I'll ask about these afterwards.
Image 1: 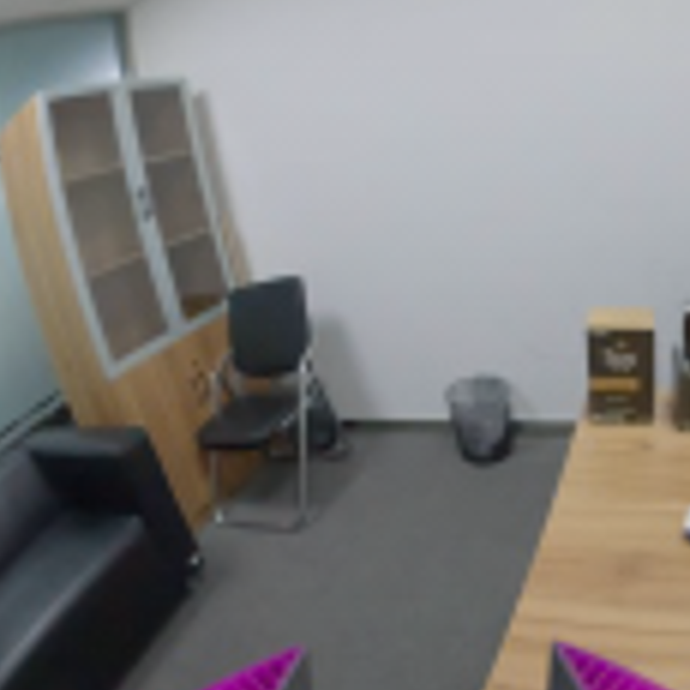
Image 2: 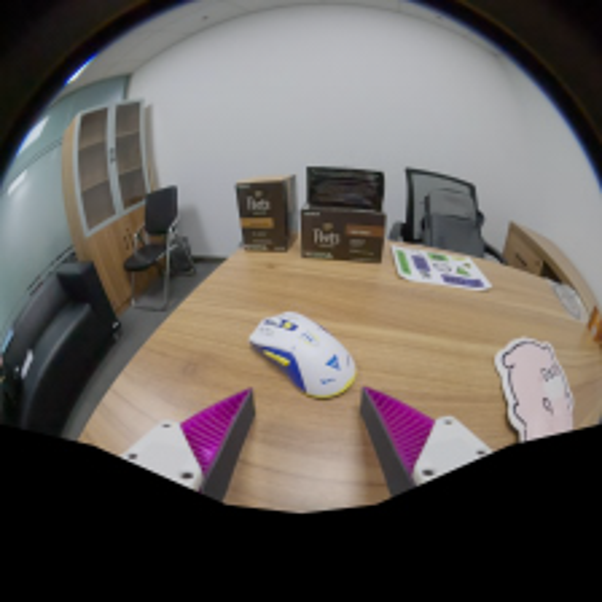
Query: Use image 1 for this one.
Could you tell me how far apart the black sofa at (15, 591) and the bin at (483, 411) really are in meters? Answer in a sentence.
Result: A straight line from the black sofa at (15, 591) to the bin at (483, 411) would be 1.76 metres long.
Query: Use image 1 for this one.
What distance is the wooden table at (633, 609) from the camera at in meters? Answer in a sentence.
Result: The range from the camera to the wooden table at (633, 609) is 0.37 metres.
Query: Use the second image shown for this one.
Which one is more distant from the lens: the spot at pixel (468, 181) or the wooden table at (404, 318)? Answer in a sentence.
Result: Between the spot at pixel (468, 181) and the wooden table at (404, 318), the one lying at greater depth is the spot at pixel (468, 181).
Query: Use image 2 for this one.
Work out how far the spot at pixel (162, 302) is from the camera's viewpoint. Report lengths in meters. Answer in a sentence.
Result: The picture puts the spot at pixel (162, 302) at a depth of 1.61 metres.
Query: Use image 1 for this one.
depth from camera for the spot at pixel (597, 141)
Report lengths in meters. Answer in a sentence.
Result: The scene depth at the spot at pixel (597, 141) is 1.58 metres.
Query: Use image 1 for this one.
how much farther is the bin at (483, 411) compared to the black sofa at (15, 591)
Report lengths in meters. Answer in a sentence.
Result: The bin at (483, 411) is more remote from the camera than the black sofa at (15, 591) by 0.64 metres.
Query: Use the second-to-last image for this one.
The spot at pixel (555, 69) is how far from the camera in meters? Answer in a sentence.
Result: In camera coordinates, the spot at pixel (555, 69) has a depth of 1.56 metres.
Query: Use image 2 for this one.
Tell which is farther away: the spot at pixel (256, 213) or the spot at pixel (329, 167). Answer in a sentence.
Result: When the spot at pixel (256, 213) and the spot at pixel (329, 167) are compared by camera distance, the farther is the spot at pixel (256, 213).
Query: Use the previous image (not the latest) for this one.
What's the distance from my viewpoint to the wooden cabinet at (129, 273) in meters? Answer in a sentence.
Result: The camera is separated from the wooden cabinet at (129, 273) by 1.89 metres.
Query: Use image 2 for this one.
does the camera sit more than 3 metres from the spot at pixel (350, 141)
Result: No
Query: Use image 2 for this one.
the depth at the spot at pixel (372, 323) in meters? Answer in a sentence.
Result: The spot at pixel (372, 323) lies at roughly 0.29 metres from the camera.
